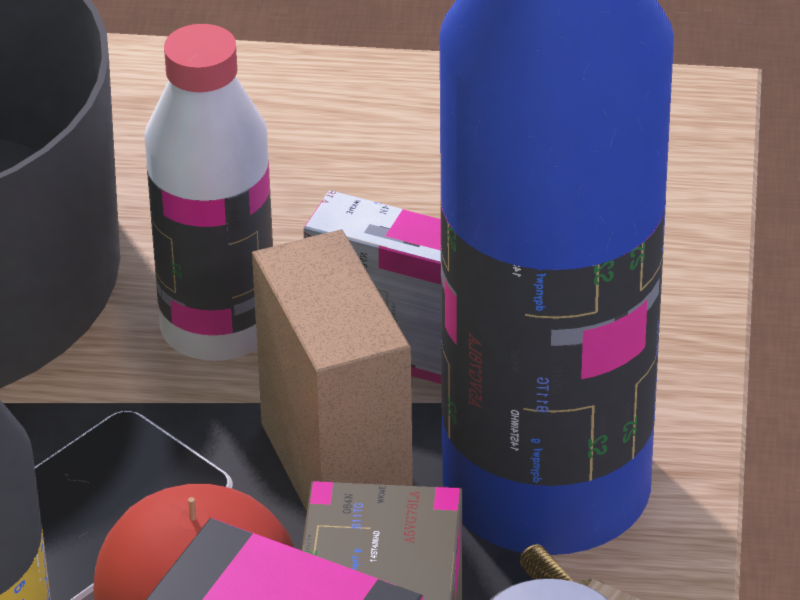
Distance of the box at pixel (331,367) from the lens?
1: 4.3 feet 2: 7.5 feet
1
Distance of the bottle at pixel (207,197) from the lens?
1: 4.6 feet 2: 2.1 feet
1
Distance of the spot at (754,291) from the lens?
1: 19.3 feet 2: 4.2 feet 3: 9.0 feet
3
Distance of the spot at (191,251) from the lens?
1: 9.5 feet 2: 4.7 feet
2
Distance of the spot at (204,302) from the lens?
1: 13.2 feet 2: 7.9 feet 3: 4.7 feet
3
